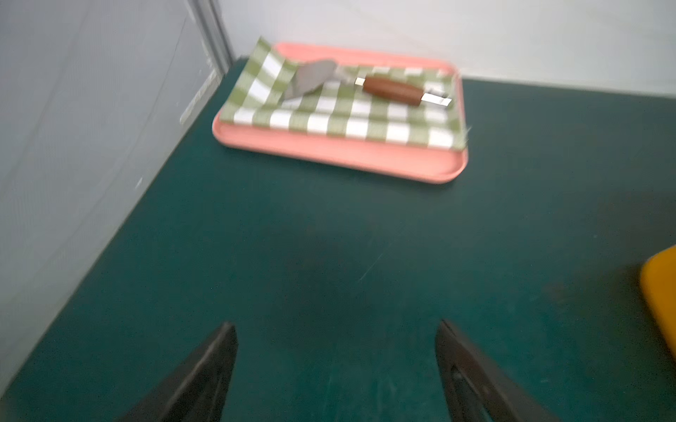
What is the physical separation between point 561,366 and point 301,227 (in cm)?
22.3

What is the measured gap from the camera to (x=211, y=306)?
19.7cm

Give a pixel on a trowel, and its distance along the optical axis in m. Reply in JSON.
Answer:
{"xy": [392, 89], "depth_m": 0.317}

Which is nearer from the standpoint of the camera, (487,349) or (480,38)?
(487,349)

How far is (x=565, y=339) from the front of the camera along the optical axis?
0.582 ft

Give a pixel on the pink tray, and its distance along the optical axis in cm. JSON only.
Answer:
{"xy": [329, 152], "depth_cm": 28.2}

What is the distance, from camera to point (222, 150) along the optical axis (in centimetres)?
29.5

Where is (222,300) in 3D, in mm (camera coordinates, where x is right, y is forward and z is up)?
(-95, 199, -75)

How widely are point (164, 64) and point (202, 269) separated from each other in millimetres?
293

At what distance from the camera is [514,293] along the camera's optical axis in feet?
0.642

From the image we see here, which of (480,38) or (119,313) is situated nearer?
(119,313)

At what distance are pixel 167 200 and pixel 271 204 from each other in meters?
0.115

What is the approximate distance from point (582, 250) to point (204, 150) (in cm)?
40.9

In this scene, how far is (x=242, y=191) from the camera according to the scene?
0.259 metres

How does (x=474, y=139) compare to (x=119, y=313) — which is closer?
(x=119, y=313)

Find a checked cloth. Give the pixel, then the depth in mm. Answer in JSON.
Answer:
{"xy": [365, 126], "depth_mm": 290}

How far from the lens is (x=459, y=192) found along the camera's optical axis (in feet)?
0.820

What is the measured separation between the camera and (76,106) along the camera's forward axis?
241mm

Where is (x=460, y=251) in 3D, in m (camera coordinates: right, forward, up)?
(0.114, 0.216, -0.039)

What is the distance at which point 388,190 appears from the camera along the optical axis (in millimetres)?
254
